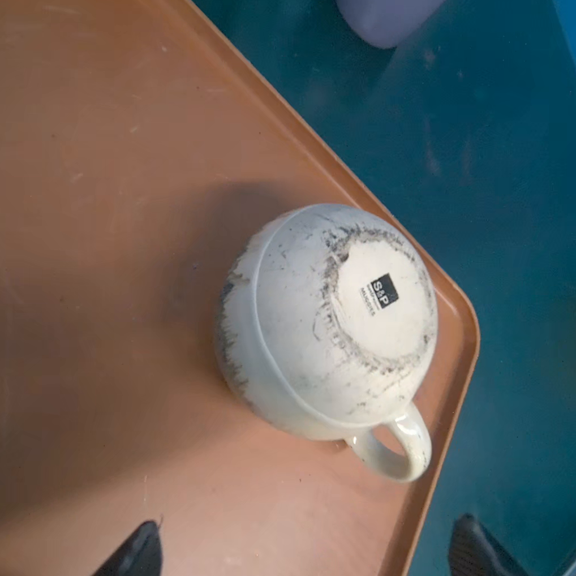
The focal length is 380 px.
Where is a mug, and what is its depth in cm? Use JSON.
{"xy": [326, 322], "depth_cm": 13.2}
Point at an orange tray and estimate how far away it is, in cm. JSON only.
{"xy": [36, 152], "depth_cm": 17.7}
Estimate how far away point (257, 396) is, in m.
0.143
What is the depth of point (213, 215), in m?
0.213
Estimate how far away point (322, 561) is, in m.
0.208
